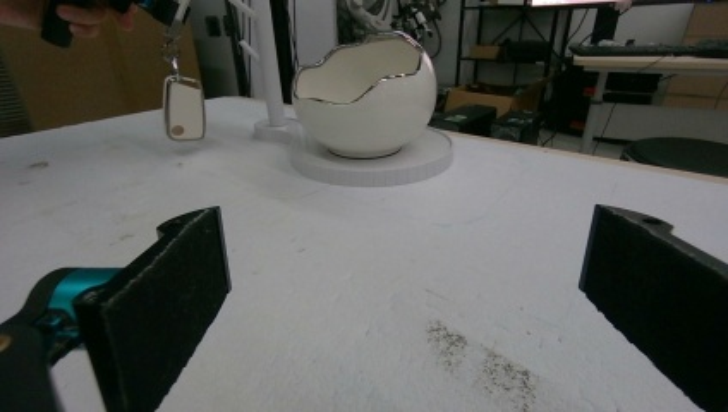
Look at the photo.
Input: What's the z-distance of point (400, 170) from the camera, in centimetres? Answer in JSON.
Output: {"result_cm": 31.9}
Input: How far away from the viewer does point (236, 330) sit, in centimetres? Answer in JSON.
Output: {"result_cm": 17.7}
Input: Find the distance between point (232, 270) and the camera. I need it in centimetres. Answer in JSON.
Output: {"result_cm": 21.7}
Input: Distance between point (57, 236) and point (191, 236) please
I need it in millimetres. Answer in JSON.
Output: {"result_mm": 259}
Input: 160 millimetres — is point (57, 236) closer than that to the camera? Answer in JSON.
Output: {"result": false}
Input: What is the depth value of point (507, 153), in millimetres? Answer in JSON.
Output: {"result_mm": 387}
